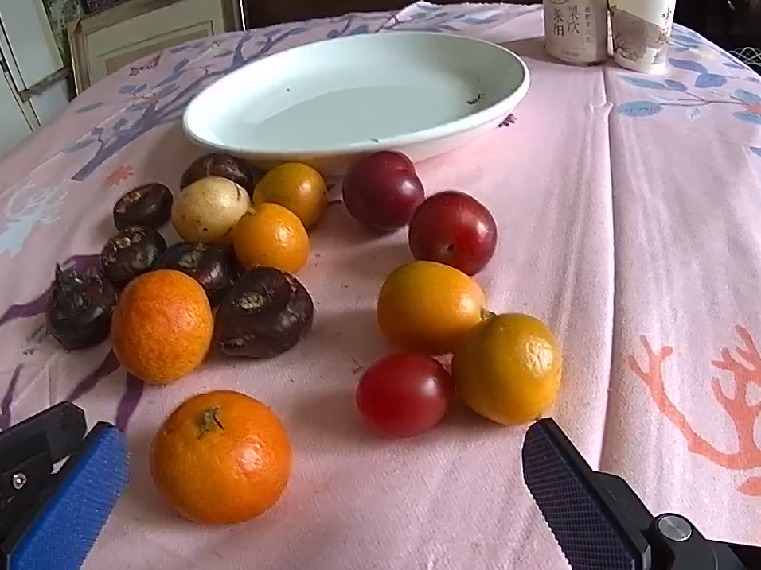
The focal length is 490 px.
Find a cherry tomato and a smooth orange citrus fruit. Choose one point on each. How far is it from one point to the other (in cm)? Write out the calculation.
Cherry tomato: at (405, 393), depth ≈ 15.0 cm
Smooth orange citrus fruit: at (220, 454), depth ≈ 13.2 cm
Difference across the image ≈ 5.7 cm
Depth difference = 15.0 − 13.2 = 1.8 cm
Straight-line distance = √(difference across the image² + depth difference²) = √(5.7² + 1.8²) = 6.0 cm
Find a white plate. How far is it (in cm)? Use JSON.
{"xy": [325, 102], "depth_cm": 38.1}
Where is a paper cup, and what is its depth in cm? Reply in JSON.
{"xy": [640, 5], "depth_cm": 30.4}
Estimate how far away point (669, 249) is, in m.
0.192
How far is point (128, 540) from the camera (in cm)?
14.6
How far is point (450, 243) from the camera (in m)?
0.196
